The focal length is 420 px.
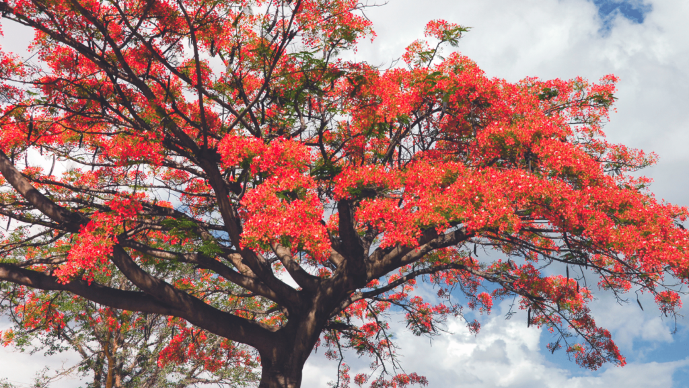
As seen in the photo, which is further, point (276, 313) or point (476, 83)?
point (276, 313)

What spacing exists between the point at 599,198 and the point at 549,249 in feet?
3.65

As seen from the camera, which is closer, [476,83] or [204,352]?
[476,83]

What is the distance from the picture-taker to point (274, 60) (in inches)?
268

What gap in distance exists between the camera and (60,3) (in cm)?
667

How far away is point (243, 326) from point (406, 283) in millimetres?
6864

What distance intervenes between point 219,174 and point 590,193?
581 cm

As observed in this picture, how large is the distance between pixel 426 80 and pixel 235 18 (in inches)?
150

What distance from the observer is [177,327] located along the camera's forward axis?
13.6m

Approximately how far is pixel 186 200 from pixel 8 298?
399 cm

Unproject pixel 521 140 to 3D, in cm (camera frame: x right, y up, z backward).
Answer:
(295, 90, -701)

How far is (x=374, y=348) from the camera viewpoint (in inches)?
468

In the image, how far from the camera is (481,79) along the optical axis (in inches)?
316

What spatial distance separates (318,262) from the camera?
11781 mm

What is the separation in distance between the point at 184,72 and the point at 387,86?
4.25 meters

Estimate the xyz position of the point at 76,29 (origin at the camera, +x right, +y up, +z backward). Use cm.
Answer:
(-441, 271, -689)

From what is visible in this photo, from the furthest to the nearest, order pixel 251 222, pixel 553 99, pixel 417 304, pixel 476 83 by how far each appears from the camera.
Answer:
pixel 417 304 → pixel 553 99 → pixel 476 83 → pixel 251 222

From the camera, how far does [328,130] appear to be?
360 inches

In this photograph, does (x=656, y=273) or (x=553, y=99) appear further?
(x=553, y=99)

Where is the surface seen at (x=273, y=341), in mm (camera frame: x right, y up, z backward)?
(-1517, -3163, -8961)

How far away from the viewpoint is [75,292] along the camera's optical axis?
7.31 metres

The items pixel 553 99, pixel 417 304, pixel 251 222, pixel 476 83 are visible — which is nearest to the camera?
pixel 251 222

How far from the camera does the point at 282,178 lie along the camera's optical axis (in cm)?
621
